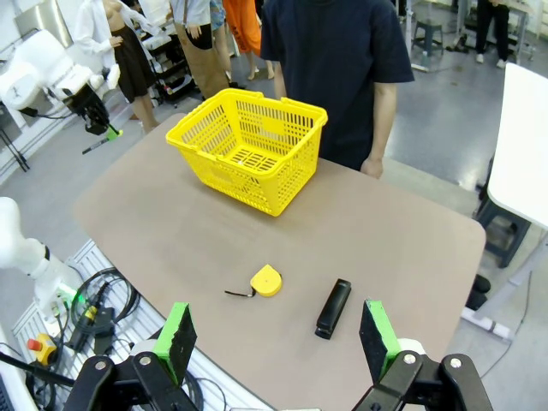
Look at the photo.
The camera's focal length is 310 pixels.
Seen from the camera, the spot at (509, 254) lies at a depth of 132 centimetres.
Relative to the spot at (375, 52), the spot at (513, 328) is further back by 46 centimetres.
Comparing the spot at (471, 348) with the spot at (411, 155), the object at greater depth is the spot at (411, 155).
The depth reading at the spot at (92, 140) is 305 centimetres.
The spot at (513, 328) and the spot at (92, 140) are 407 centimetres apart.
